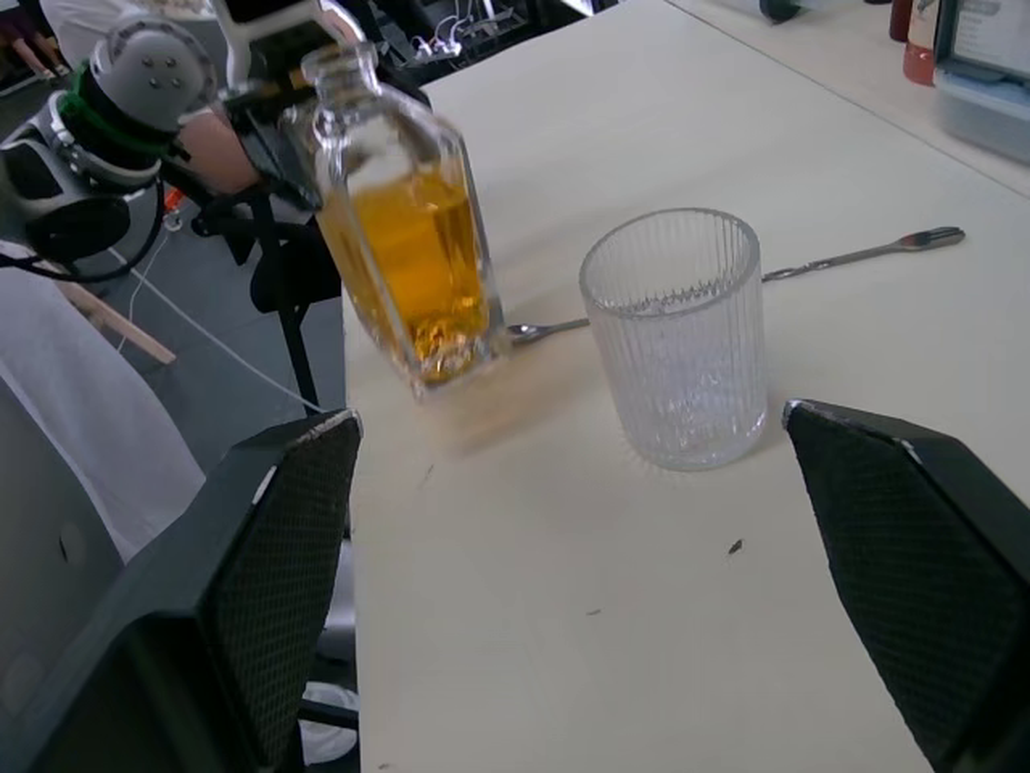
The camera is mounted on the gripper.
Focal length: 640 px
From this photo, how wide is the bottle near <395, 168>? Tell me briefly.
About 2.6 inches.
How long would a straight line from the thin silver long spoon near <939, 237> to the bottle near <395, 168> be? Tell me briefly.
Roughly 11.1 inches.
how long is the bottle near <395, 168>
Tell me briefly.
Looks like 5.9 inches.
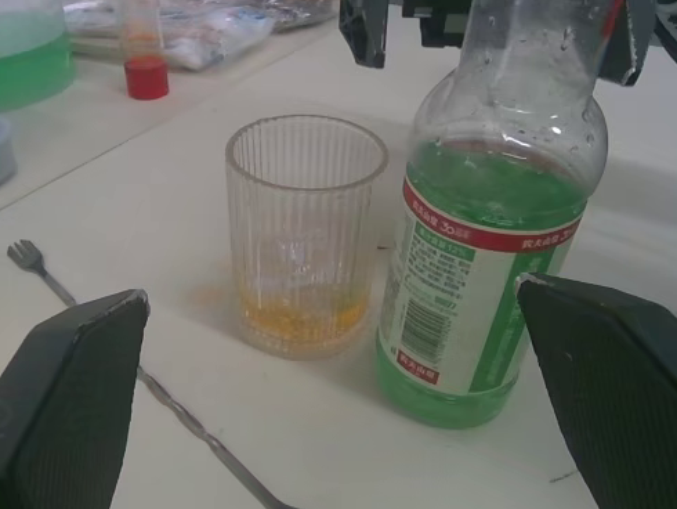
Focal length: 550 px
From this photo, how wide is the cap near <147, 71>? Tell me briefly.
About 1.4 inches.
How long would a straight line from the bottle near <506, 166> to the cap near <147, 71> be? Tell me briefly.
Roughly 15.3 inches.
